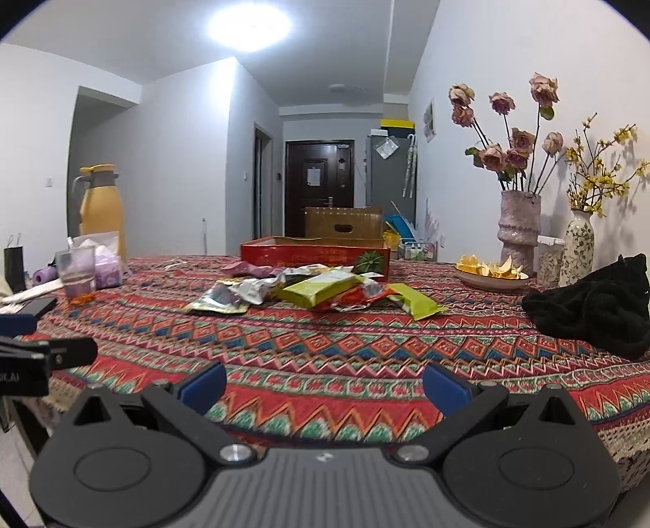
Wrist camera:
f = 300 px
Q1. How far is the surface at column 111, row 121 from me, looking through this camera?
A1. 273.6 cm, roughly.

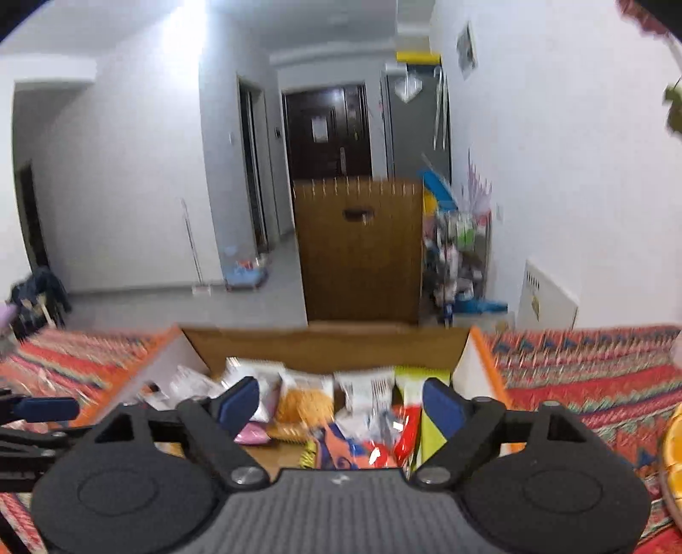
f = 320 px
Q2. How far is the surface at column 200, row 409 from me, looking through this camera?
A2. 8.2 cm, roughly.

